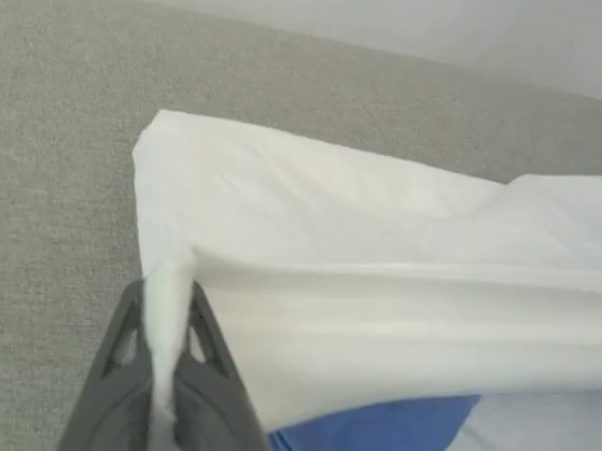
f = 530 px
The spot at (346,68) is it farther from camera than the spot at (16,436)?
Yes
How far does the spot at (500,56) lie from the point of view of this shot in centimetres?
Approximately 68 centimetres
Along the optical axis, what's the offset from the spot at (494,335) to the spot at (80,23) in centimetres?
Approximately 7 centimetres
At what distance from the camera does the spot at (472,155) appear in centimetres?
Approximately 33 centimetres
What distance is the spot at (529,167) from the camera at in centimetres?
Approximately 35 centimetres
